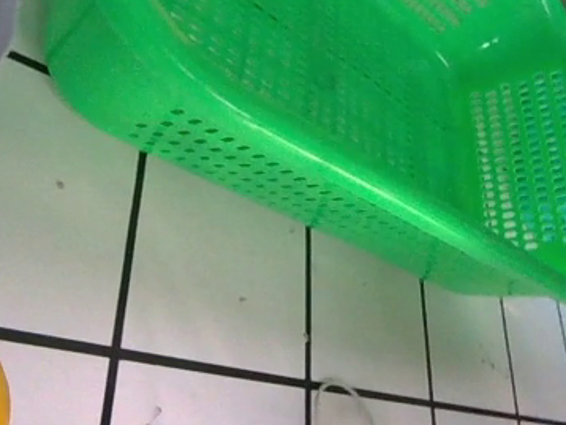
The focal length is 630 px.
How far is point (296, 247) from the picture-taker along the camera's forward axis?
1.032 feet

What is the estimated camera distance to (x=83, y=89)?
223 millimetres

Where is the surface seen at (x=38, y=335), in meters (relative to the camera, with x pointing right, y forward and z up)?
(-0.081, 0.214, -0.040)

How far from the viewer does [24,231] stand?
8.63 inches

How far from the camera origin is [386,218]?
0.265m

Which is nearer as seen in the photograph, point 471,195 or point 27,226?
point 27,226

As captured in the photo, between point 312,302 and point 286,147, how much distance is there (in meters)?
0.143

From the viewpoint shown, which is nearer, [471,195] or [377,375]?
[377,375]

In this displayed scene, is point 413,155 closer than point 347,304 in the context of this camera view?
No

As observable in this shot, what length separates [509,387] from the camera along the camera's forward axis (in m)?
0.423

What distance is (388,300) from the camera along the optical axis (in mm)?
354

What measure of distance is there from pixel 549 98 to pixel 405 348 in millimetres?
216

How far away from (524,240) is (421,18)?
17.8cm

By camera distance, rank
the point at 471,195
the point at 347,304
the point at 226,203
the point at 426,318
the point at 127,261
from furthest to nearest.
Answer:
the point at 471,195, the point at 426,318, the point at 347,304, the point at 226,203, the point at 127,261

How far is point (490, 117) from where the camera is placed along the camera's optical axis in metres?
0.458

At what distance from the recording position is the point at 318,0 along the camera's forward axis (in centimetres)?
38.4

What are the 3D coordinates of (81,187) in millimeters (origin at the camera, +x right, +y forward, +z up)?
(-76, 239, 10)

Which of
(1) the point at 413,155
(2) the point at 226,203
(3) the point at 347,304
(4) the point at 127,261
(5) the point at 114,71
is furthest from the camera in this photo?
(1) the point at 413,155

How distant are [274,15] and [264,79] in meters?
0.047

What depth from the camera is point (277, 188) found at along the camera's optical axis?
0.260 metres

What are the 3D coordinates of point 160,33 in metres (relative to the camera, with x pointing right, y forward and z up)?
(-0.031, 0.156, 0.045)

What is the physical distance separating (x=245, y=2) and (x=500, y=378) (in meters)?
0.290

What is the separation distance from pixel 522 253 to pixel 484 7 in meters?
0.250
